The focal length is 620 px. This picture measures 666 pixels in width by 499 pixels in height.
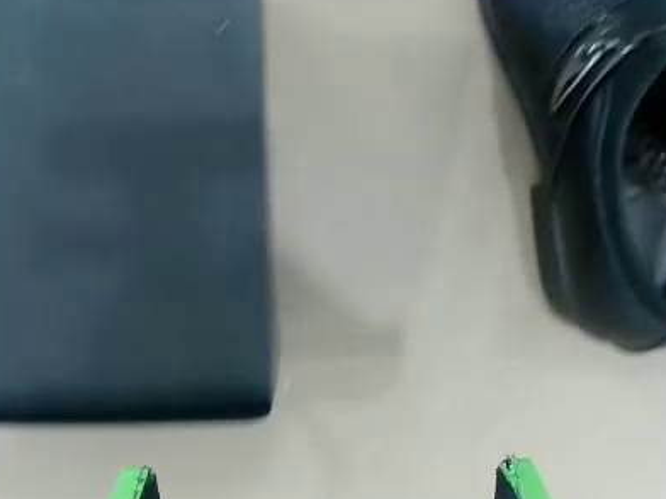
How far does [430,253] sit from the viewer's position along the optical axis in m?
0.285

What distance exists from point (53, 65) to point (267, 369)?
0.128 metres

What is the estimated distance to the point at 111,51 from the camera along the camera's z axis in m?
0.176

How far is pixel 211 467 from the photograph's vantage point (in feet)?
0.915

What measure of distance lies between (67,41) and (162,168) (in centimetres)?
5.2

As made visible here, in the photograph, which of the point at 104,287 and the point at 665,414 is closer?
the point at 104,287

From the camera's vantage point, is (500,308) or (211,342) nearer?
(211,342)

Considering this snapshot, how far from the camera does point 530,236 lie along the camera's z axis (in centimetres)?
29.1

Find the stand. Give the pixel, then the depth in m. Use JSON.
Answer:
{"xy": [38, 150], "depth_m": 0.183}

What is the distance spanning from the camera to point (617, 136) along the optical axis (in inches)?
8.25

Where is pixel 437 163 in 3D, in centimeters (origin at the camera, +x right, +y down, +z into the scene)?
(4.9, -4.0, 28.3)

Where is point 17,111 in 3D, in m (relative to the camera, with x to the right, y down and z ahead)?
(-0.101, -0.047, 0.178)

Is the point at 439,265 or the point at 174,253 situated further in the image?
the point at 439,265

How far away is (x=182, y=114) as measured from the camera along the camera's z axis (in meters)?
0.185

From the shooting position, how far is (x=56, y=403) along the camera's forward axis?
8.26 inches

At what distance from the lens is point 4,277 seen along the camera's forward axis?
0.634 feet

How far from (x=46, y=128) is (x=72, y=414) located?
10.7 centimetres

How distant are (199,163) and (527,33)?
15.6cm
